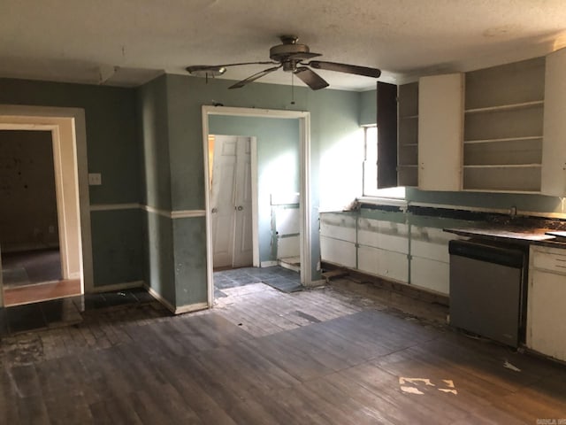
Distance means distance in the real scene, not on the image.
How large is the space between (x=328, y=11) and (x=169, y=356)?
268 cm

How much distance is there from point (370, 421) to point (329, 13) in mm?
2353

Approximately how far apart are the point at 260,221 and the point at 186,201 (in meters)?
1.92

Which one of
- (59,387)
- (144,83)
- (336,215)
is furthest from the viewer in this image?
(336,215)

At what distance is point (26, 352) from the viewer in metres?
3.61

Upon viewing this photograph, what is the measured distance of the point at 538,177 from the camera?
3.85 meters

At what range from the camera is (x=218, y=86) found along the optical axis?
4508mm

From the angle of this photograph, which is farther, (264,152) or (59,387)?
(264,152)

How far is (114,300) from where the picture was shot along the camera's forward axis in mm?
4871

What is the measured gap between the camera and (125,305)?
187 inches

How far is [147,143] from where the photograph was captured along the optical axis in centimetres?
490

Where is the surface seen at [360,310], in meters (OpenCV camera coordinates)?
(0.76, 0.96, 4.50)

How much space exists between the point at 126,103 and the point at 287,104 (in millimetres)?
1818

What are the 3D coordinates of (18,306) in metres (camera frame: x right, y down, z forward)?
(-2.74, 0.97, 4.72)

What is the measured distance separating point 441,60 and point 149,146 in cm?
301

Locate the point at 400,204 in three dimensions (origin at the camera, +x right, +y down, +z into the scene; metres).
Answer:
(1.29, -0.08, 5.04)

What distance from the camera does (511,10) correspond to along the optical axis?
2.66 metres

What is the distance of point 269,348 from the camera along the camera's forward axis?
143 inches

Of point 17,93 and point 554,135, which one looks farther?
point 17,93

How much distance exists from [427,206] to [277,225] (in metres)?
2.27

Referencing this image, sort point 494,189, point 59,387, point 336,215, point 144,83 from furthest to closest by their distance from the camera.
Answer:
1. point 336,215
2. point 144,83
3. point 494,189
4. point 59,387

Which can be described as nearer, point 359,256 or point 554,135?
point 554,135

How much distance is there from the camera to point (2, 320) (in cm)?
433
